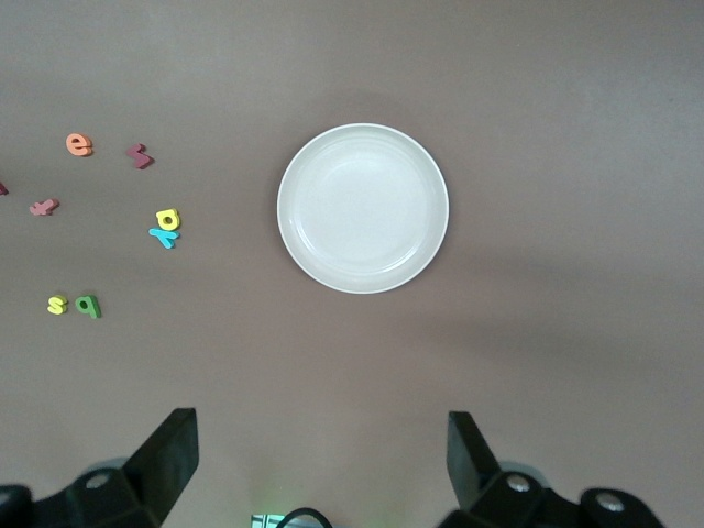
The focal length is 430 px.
Give your best guess for how wide the beige plate is.
About 20.0 centimetres
Using depth, how far is the yellow bowl-and-stem letter at (168,219) from the dark green letter at (88,306)?
About 16.9 centimetres
What depth would a depth sensor at the camera report for the beige plate?
About 51.3 centimetres
